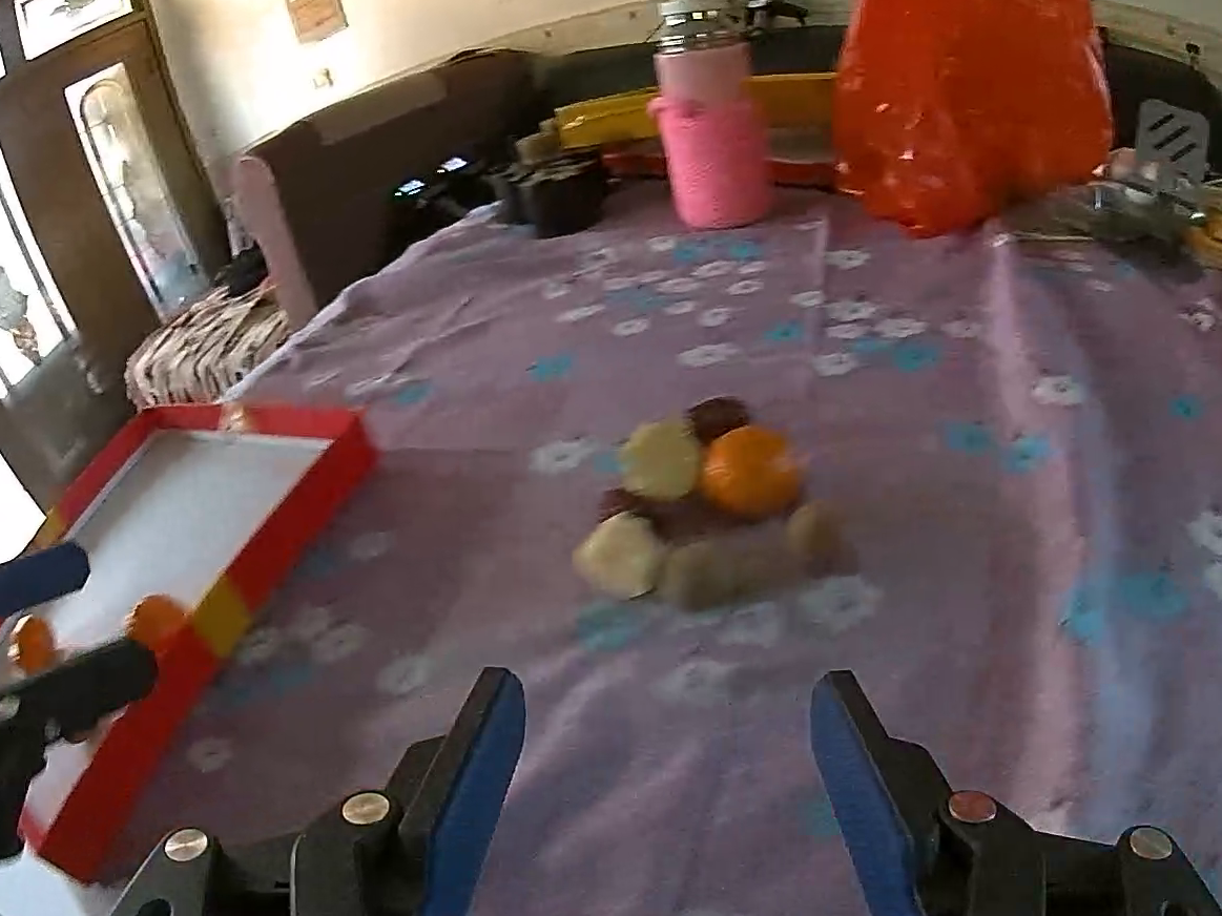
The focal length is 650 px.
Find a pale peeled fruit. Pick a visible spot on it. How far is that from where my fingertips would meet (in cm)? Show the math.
Where the fingertips would meet: pixel (669, 694), depth ≈ 12.9 cm
Pale peeled fruit: pixel (620, 558), depth ≈ 21.4 cm
Ahead = object depth − fingertip depth = 21.4 − 12.9 = 8.5 cm
Right of the fingertips ≈ -1.5 cm
Down from the fingertips ≈ -2.3 cm
Distance = √(ahead² + right² + down²) = √(8.5² + (-1.5)² + (-2.3)²) = 8.9 cm
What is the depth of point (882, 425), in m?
0.269
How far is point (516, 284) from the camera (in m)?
0.451
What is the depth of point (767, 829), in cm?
15.9
